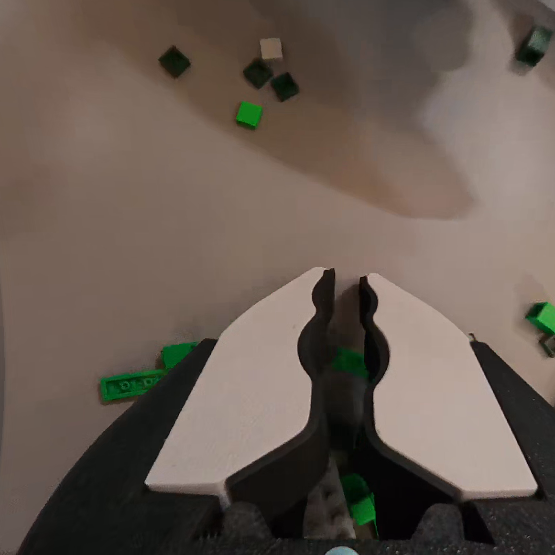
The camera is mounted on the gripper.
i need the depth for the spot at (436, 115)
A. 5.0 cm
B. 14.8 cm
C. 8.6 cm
B

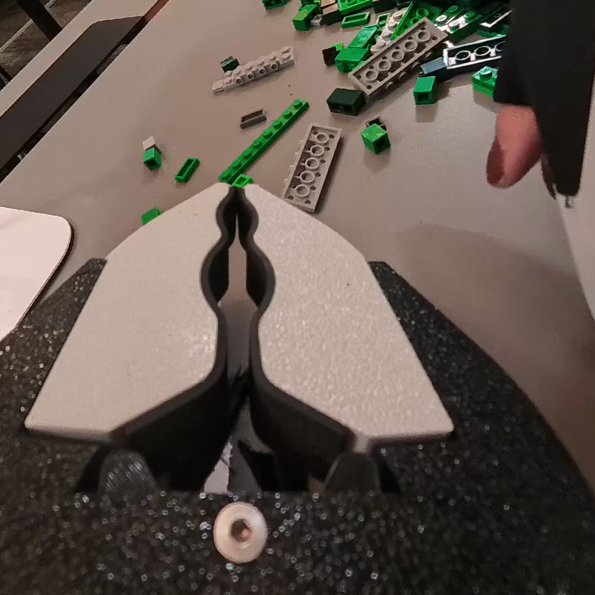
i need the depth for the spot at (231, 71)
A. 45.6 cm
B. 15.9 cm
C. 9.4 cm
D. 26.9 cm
D

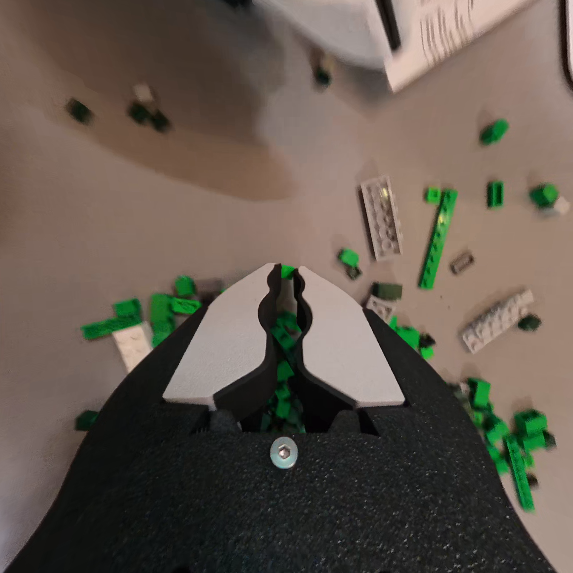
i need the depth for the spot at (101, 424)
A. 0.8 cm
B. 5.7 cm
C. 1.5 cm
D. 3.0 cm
B

